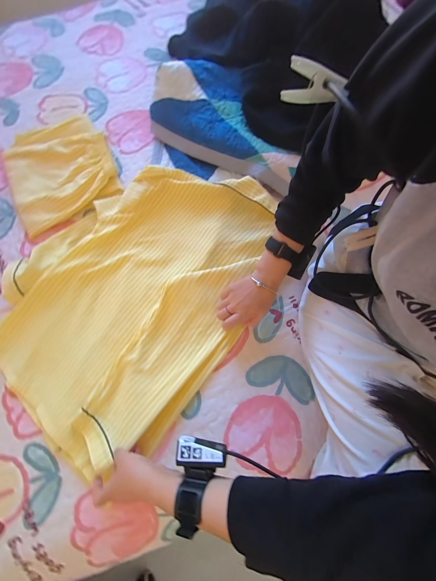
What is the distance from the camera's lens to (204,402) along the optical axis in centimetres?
45.5

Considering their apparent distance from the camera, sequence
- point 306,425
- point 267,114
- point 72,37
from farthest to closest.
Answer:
point 72,37
point 267,114
point 306,425

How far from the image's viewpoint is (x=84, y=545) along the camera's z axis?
40.3 cm

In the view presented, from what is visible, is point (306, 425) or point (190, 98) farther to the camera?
point (190, 98)

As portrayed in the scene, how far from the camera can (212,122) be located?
1.784 feet

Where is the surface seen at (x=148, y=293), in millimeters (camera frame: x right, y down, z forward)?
(-153, 6, 508)

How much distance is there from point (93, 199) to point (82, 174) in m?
0.063

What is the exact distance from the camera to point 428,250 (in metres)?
0.197

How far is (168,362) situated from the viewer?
0.468m

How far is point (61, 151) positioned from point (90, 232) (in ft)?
0.781

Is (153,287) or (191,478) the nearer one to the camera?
(191,478)

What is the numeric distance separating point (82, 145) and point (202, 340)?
559mm

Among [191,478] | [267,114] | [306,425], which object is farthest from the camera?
[267,114]

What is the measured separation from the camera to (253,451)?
430mm

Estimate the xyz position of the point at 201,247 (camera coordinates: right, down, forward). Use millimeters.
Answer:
(-38, -98, 526)

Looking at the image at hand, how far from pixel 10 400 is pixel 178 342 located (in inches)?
13.79

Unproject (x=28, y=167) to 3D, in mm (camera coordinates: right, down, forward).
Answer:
(-475, -308, 569)

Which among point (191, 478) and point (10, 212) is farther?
point (10, 212)

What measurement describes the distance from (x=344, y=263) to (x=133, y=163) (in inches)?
21.72

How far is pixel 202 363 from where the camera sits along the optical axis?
471 mm

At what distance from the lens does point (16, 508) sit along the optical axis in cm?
41.0

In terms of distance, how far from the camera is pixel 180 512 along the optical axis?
11.45 inches

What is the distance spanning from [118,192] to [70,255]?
19.2 centimetres
